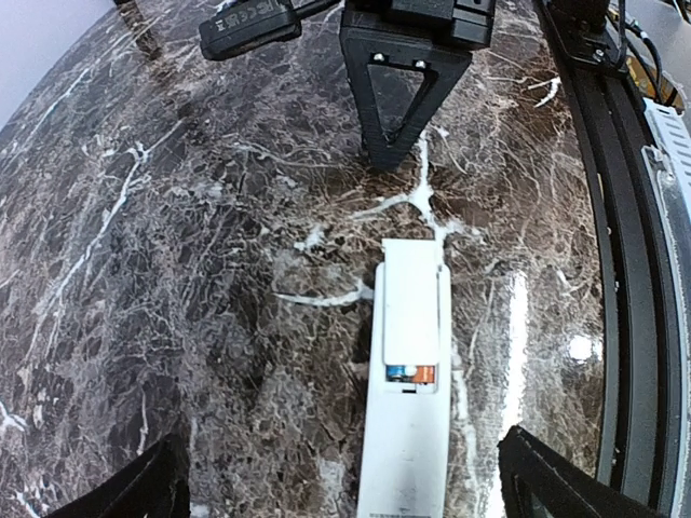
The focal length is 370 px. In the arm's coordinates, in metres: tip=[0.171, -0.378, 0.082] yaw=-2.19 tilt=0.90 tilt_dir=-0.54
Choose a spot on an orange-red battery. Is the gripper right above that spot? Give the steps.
Orange-red battery: at (425, 372)
Where the gripper would land: (357, 450)
Gap right in the picture ≈ 0.030 m
Gap up in the picture ≈ 0.032 m
Picture right, in the arm's axes = (cos(yaw), sin(yaw)) = (cos(-2.19), sin(-2.19)) = (-0.580, -0.814)
Picture up, in the arm's axes = (-sin(yaw), cos(yaw)) = (0.814, -0.580)
Move = gap right × picture right + gap up × picture up = 0.030 × (-0.580, -0.814) + 0.032 × (0.814, -0.580) = (0.009, -0.043) m
Goal = tip + move = (0.171, -0.378) + (0.009, -0.043) = (0.180, -0.421) m
Distance to move = √(0.009² + (-0.043)²) = 0.044 m
Lined up (within 0.02 m)? 0.044 ≥ 0.02, so no
